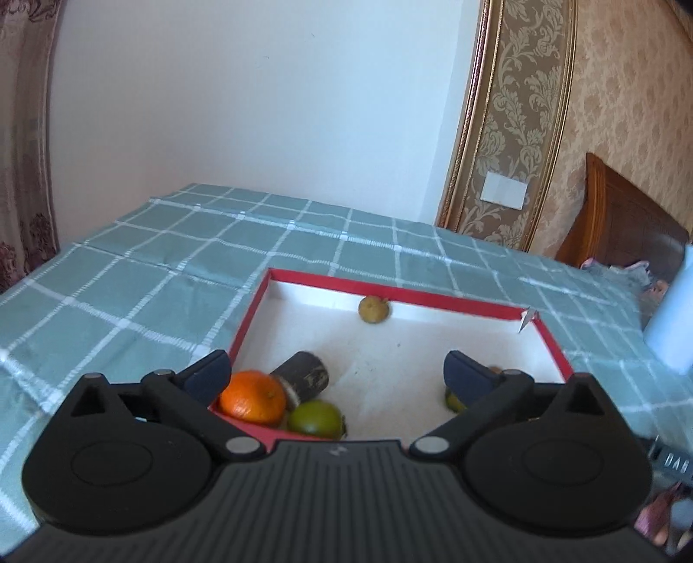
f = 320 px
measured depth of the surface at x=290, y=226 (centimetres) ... 52.9
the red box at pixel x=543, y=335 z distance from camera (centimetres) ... 31.3
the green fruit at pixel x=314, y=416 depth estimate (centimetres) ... 18.3
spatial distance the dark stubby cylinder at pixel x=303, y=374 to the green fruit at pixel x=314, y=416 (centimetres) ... 3.4
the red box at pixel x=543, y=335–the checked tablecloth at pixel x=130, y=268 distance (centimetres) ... 49.4
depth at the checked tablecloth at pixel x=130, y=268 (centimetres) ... 33.3
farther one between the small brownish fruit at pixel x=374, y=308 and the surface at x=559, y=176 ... surface at x=559, y=176
